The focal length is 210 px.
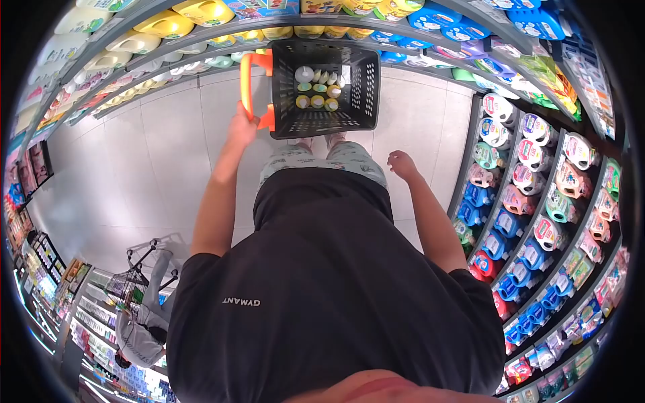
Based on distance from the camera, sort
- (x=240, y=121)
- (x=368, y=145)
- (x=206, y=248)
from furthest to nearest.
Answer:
1. (x=368, y=145)
2. (x=240, y=121)
3. (x=206, y=248)

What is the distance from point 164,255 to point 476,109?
333.0 centimetres

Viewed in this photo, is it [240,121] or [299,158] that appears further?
[299,158]

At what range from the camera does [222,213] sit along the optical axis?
389 mm

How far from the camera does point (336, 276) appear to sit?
22.5 centimetres

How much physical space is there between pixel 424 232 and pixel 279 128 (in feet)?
2.06

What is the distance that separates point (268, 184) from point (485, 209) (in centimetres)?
188.9

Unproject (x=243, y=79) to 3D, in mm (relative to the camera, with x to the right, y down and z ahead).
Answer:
(-192, -302, 431)

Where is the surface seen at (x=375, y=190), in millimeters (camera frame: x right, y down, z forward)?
(151, -25, 553)

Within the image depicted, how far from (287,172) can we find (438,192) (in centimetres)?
163.4

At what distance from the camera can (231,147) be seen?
413 mm

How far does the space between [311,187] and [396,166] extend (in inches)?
11.37

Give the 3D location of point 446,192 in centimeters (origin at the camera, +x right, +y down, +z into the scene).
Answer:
(121.1, -6.5, 171.0)

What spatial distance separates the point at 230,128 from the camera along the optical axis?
0.44 metres

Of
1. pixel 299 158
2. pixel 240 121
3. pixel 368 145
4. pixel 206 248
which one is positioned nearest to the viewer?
pixel 206 248

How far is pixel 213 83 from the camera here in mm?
1128

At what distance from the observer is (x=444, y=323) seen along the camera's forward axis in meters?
0.17

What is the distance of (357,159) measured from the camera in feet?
2.20

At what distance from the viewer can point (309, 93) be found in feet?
3.70

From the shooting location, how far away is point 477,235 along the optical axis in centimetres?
155.4

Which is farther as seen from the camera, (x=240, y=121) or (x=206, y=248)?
(x=240, y=121)

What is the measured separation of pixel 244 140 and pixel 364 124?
646 mm
